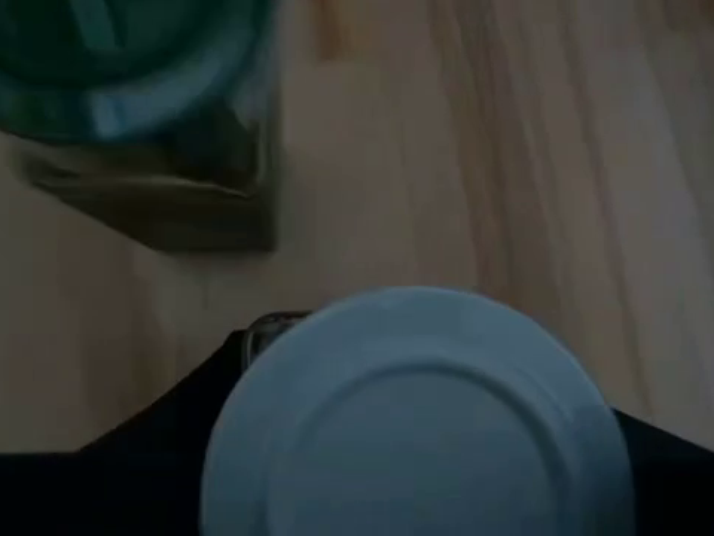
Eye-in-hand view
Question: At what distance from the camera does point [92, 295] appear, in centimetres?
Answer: I'd estimate 15 centimetres.

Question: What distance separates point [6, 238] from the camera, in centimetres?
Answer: The depth is 15 centimetres.

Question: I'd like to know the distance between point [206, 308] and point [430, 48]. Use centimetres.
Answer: It's about 12 centimetres.

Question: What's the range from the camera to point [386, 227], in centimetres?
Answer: Depth: 17 centimetres.

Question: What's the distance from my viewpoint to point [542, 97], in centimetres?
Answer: Approximately 18 centimetres.

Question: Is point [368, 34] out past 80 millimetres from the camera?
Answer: Yes.

